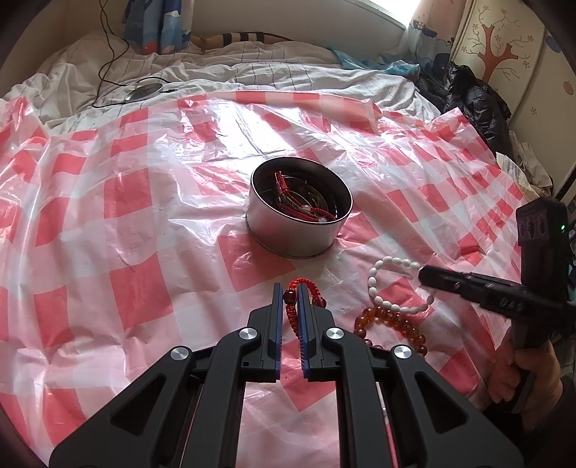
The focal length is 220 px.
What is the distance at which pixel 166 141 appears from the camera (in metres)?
0.25

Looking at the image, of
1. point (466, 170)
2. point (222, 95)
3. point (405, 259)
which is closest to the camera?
point (405, 259)

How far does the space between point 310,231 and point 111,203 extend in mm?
205

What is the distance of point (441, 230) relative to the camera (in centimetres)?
27.2

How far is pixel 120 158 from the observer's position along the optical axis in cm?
21.1

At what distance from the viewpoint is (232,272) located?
17.9 cm

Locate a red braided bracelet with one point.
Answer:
(292, 311)

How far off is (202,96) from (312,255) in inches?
14.13

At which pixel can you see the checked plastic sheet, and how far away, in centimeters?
(126, 216), 17.8 centimeters

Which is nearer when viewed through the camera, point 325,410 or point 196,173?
point 325,410

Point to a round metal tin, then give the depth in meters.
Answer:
(288,235), 0.185 meters

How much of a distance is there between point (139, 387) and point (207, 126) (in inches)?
13.53

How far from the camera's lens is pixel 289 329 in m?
0.16

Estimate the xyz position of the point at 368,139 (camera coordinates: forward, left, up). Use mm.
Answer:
(393, -165, 188)

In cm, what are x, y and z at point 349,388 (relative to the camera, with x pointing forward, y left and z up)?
(5.2, -1.9, -4.6)

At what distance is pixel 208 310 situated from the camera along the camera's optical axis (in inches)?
6.20

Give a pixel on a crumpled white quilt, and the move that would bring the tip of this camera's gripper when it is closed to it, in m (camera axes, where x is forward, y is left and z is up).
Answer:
(252, 68), offset (0.391, 0.101, 0.529)

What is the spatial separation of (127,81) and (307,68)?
21.65 inches

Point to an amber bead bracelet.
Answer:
(392,322)

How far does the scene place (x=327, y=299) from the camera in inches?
7.18

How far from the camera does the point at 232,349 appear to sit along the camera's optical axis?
2.74 inches

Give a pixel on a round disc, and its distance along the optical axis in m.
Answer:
[144, 91], 0.370 m

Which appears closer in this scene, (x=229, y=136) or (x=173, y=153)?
(x=173, y=153)
